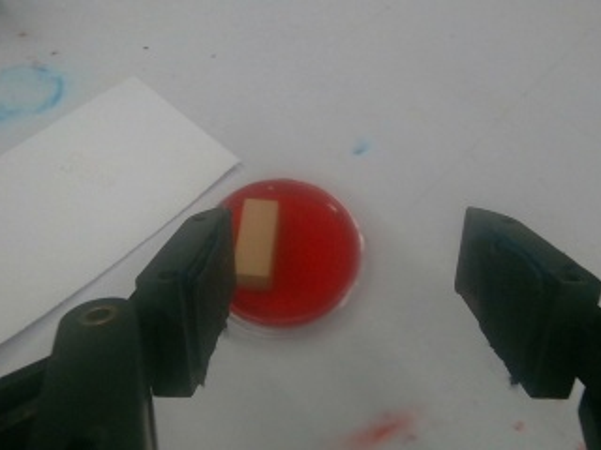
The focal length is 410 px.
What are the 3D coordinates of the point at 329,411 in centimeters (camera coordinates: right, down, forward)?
(1.3, 8.0, 17.5)

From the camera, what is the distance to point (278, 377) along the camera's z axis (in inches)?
7.11

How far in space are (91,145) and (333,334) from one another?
0.171 metres

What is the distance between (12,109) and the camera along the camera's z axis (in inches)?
9.70

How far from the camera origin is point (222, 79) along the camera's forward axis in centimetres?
26.2

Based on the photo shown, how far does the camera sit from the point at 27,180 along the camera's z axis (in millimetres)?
222

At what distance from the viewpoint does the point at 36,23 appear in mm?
281

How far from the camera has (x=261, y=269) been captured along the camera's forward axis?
0.165 m

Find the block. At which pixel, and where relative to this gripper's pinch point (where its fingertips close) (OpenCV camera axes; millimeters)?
(256, 240), offset (-31, 0, 59)

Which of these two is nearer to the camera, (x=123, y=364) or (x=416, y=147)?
(x=123, y=364)

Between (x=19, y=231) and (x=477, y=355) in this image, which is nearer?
(x=477, y=355)

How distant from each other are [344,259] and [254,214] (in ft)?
0.158

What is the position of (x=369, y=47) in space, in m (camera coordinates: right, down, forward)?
(0.048, -0.124, 0.282)

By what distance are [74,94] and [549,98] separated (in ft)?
1.002

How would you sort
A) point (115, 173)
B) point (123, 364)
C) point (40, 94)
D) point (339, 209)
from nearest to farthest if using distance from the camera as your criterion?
point (123, 364)
point (339, 209)
point (115, 173)
point (40, 94)

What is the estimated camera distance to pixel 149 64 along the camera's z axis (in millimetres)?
267

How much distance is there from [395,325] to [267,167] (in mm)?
109

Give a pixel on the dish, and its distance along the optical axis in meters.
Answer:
(312,252), 0.194 meters

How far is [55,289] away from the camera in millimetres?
194
